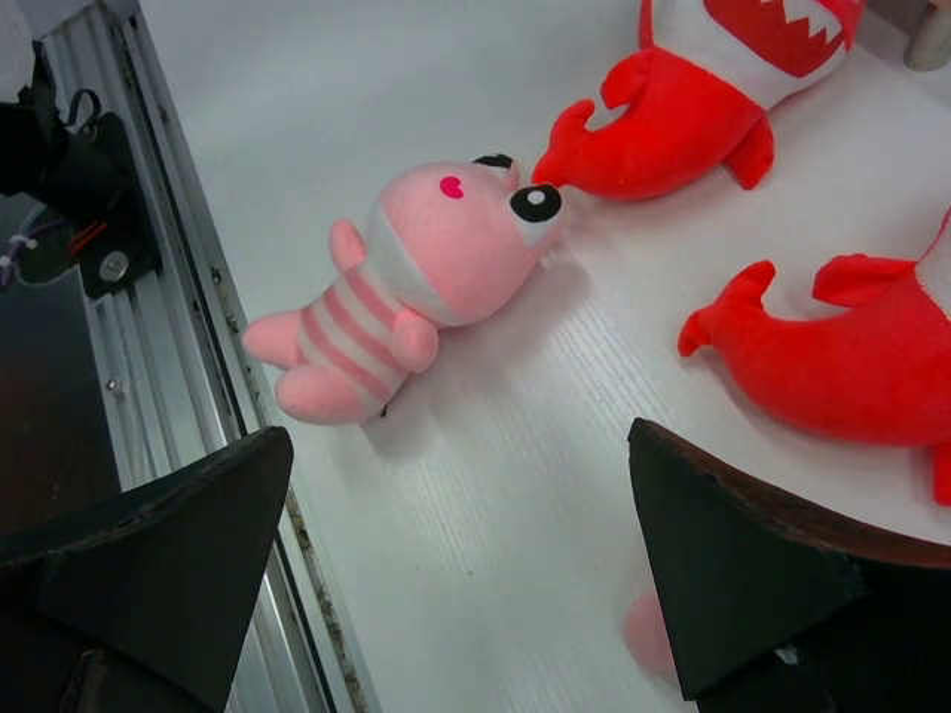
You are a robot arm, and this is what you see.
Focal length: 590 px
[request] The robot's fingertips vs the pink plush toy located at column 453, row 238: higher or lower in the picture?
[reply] Lower.
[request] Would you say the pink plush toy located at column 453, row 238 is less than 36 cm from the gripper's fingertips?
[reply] Yes.
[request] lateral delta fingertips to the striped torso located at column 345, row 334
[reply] Left by 6.9 cm.
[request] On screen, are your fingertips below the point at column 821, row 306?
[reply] Yes.
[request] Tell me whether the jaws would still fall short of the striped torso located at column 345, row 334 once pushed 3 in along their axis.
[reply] Yes.
